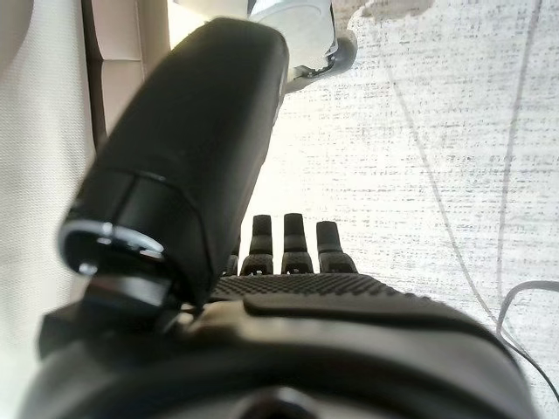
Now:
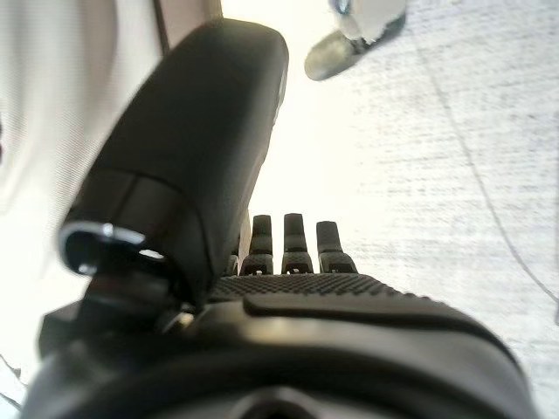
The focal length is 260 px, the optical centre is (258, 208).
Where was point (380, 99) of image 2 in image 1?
[331, 126]
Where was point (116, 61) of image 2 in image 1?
[33, 41]
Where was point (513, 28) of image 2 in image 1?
[454, 71]
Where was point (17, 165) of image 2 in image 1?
out of view
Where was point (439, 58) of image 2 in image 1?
[387, 92]
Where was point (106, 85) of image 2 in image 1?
[17, 65]
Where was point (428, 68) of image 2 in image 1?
[376, 101]
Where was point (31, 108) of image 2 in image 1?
out of view
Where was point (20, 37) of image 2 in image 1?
out of view
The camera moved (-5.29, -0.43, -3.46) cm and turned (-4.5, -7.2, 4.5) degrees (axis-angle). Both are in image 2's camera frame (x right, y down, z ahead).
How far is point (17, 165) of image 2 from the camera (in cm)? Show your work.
Same point in image 1: out of view, so can't triangulate
Depth ≈ 36.7 cm
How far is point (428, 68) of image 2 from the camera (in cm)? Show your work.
Same point in image 1: (376, 101)
Lens distortion: small
Without the rotation = (376, 101) rotated by (4.5, 7.2, -4.5) degrees = (413, 56)
Disparity in x = 413 − 428 = -15 px
Pixels from centre = 413 − 258 = 155 px
Depth = (focal length × move right − pixels from centre × move ahead) ÷ disparity = (260 × (-5.29) − 155 × (-3.46)) ÷ (-15) = (-1375.4 − (-536.3)) ÷ (-15) = -839.1 ÷ (-15) = 55.9 cm
